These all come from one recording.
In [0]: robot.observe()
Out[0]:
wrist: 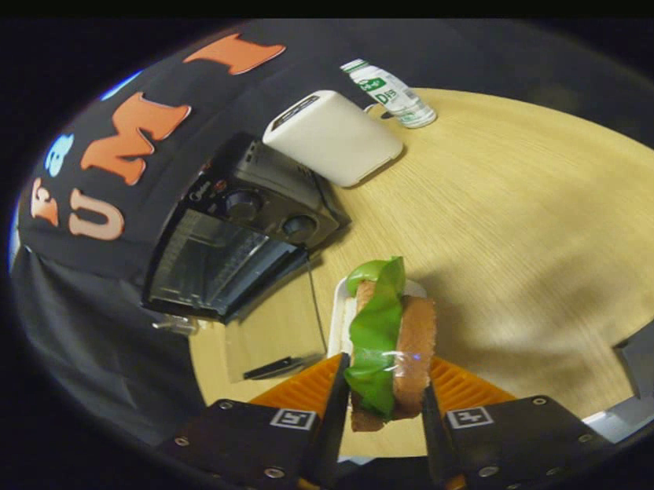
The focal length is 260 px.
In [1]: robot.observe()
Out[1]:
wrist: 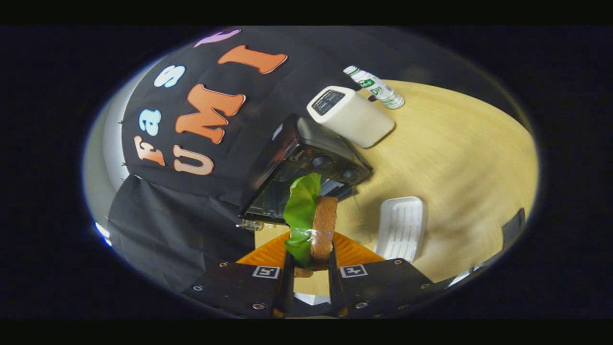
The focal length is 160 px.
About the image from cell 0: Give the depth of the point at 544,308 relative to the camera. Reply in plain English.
Looking through the camera, the point at 544,308 is about 13.8 centimetres away.
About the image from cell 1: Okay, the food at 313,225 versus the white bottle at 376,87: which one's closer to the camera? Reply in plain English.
Between the food at 313,225 and the white bottle at 376,87, the one closer to the camera is the food.
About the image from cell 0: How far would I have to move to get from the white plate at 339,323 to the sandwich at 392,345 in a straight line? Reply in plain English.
The Euclidean distance from the white plate at 339,323 to the sandwich at 392,345 measures 11.3 centimetres.
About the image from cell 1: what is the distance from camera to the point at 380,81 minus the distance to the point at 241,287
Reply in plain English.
From the viewpoint, the point at 380,81 is farther than the point at 241,287 by approximately 22.1 centimetres.
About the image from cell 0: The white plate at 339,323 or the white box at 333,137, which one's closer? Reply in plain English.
When the white box at 333,137 and the white plate at 339,323 are compared by distance to the camera, the closer is the white plate.
